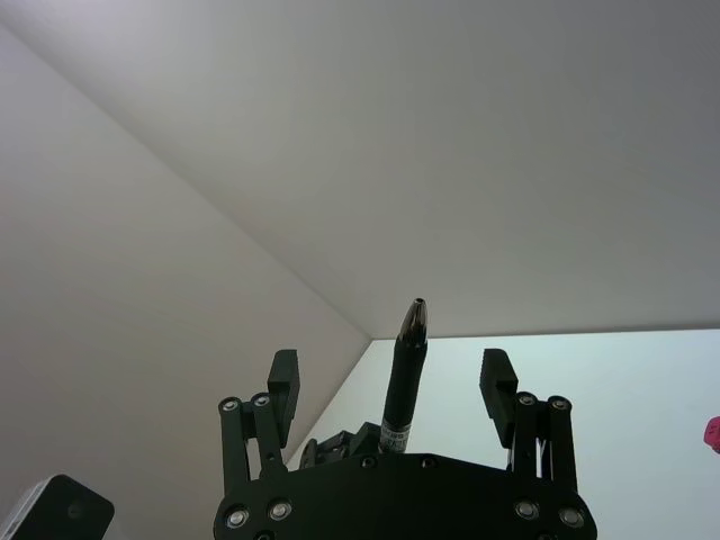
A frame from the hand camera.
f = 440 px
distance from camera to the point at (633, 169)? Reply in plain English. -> 30.6 centimeters, roughly.
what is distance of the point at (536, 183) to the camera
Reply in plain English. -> I'd estimate 36.9 centimeters.
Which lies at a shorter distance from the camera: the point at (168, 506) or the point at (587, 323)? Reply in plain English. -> I'd say the point at (587, 323).
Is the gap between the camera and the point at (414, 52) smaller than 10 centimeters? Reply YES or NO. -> NO
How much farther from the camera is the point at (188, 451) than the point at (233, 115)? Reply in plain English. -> 23.7 centimeters farther.
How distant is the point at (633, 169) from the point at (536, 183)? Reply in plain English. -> Looks like 7.7 centimeters.
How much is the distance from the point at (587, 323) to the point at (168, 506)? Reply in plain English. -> Roughly 75.9 centimeters.
